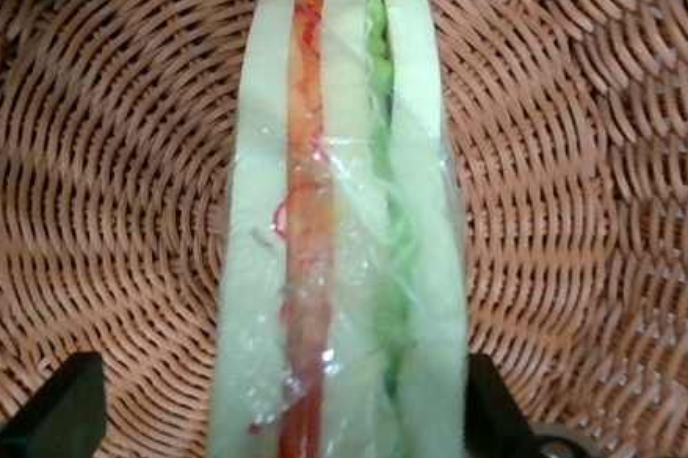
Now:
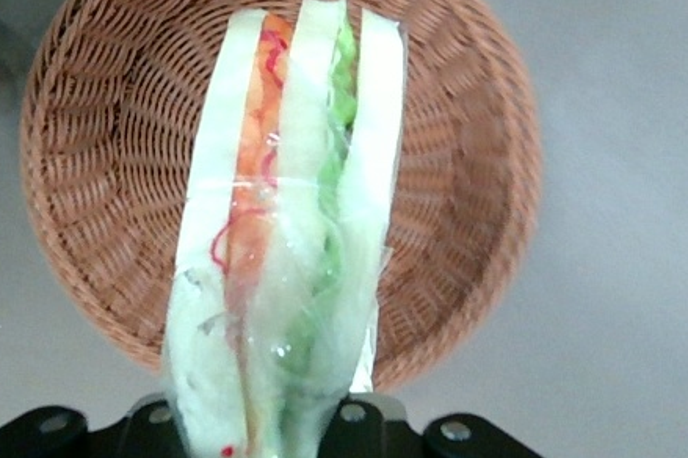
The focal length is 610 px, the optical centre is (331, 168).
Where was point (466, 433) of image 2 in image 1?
on the gripper
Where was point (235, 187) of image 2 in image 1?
moved
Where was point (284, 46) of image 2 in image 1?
moved
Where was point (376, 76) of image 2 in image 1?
moved
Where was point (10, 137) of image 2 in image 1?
out of view
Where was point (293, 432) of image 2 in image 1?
moved
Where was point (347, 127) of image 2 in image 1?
moved
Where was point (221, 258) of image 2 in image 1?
moved
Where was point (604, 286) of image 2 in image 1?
out of view
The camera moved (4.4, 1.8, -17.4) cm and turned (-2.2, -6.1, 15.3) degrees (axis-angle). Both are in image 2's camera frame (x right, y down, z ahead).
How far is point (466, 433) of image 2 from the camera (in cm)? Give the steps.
Same point in image 1: it moves with the camera, so can't triangulate
Estimated depth ≈ 10.7 cm
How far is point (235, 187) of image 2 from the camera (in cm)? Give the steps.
Same point in image 1: it moved, so can't triangulate
Estimated depth ≈ 12.8 cm
